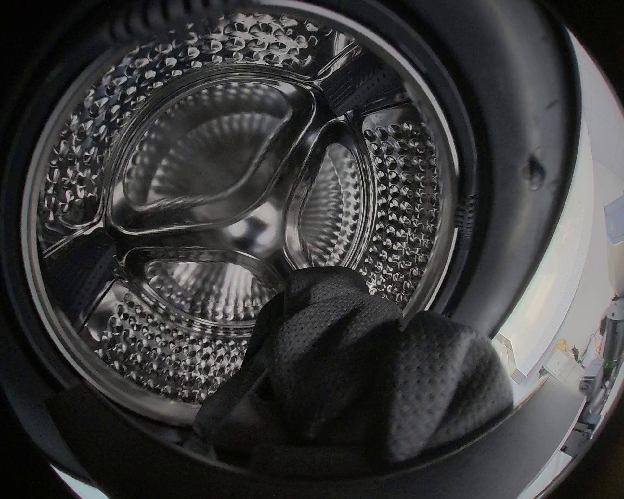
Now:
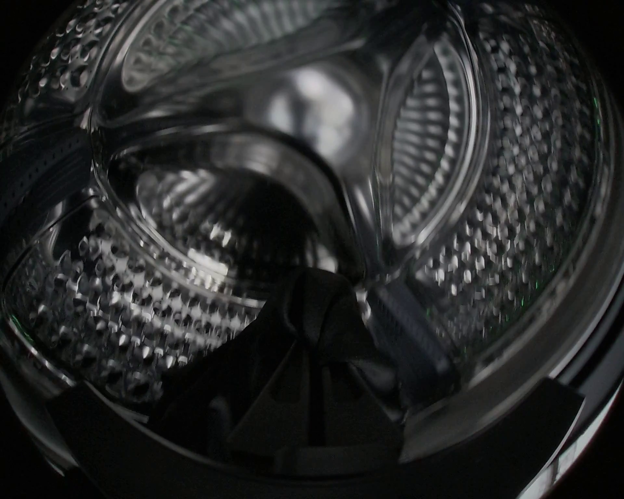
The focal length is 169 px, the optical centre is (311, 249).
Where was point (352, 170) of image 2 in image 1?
[275, 252]
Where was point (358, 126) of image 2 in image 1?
[274, 232]
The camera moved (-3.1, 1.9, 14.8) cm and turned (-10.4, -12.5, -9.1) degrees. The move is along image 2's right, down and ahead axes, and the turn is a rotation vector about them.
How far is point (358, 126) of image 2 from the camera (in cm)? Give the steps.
Same point in image 1: (274, 232)
Lens distortion: too large to triangulate
Depth by eye ≈ 11.5 cm
